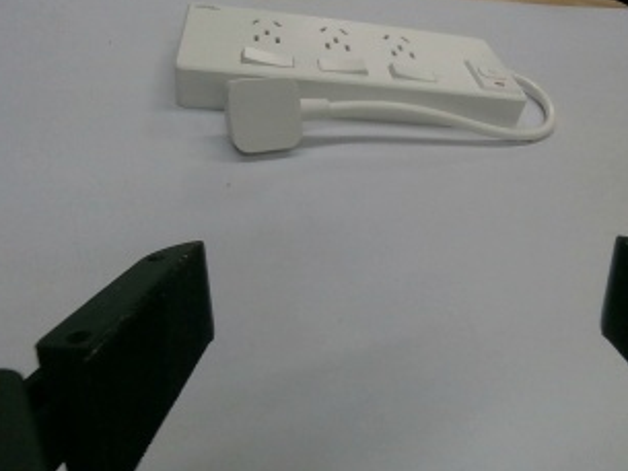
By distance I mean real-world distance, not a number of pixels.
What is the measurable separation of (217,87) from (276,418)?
0.179 m

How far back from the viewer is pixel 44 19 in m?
0.307

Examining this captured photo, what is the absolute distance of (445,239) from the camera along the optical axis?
21.3cm

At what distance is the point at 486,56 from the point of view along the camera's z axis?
309 millimetres

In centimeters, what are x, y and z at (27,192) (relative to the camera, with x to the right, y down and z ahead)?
(-12.2, -1.9, 20.5)

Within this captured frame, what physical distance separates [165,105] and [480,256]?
19.0cm

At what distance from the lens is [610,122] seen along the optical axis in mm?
320

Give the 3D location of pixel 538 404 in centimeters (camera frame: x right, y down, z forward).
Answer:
(8.4, 6.3, 15.9)

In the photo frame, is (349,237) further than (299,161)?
No

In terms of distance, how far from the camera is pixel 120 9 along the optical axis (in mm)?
332

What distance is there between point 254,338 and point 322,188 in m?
0.091

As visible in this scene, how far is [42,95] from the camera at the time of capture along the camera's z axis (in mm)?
253

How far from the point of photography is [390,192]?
23.2 cm

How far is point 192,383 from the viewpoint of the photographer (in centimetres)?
15.4

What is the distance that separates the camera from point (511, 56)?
1.235ft

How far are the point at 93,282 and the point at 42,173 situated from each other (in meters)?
0.070

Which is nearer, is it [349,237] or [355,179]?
[349,237]

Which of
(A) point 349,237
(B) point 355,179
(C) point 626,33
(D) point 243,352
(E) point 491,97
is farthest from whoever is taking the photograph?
(C) point 626,33

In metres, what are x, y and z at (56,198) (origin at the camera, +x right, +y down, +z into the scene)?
(-0.110, -0.016, 0.204)

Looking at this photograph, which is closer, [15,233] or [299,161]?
[15,233]

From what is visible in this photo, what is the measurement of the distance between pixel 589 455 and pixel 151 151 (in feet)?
0.756

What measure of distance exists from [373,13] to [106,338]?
0.399 metres

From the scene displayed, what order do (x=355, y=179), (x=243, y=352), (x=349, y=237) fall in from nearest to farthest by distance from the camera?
(x=243, y=352), (x=349, y=237), (x=355, y=179)
